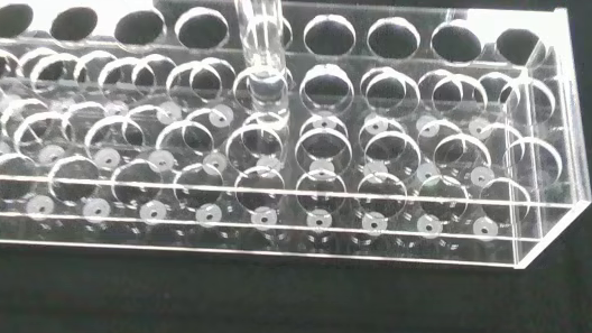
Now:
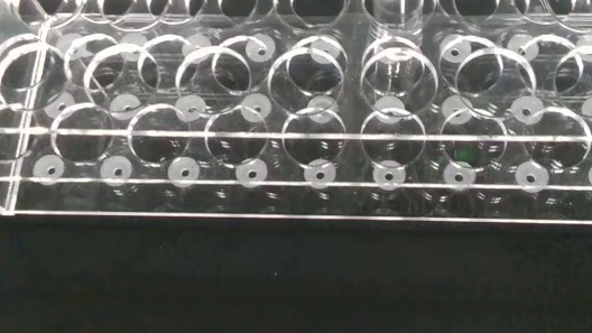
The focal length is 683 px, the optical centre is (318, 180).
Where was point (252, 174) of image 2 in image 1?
[154, 214]
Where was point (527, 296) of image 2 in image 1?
[363, 316]
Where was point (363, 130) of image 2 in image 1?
[238, 184]
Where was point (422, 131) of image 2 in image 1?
[283, 186]
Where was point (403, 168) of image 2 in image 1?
[273, 213]
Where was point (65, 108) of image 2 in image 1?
[1, 155]
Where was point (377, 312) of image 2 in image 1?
[247, 326]
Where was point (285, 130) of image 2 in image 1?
[176, 181]
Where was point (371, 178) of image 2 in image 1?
[249, 220]
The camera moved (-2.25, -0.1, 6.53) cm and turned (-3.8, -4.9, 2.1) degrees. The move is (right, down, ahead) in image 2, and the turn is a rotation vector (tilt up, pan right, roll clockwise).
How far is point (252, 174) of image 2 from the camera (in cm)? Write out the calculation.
Same point in image 1: (154, 214)
Lens distortion: small
With the camera's turn undone = (154, 214) rotated by (3.8, 4.9, -2.1) degrees = (215, 173)
Disparity in x = 215 - 252 = -37 px
Pixels from centre = 215 - 318 = -103 px
Depth = (focal length × move right - pixels from centre × move ahead) / disparity = (683 × (-2.25) - (-103) × 6.53) / (-37) = (-1536.75 - (-672.59)) / (-37) = -864.16 / (-37) = 23.4 cm
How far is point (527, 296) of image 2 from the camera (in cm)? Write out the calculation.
Same point in image 1: (363, 316)
Lens distortion: small
With the camera's turn undone = (363, 316) rotated by (3.8, 4.9, -2.1) degrees = (425, 268)
Disparity in x = 425 - 527 = -102 px
Pixels from centre = 425 - 318 = 107 px
Depth = (focal length × move right - pixels from centre × move ahead) / disparity = (683 × (-2.25) - 107 × 6.53) / (-102) = (-1536.75 - 698.71) / (-102) = -2235.46 / (-102) = 21.9 cm
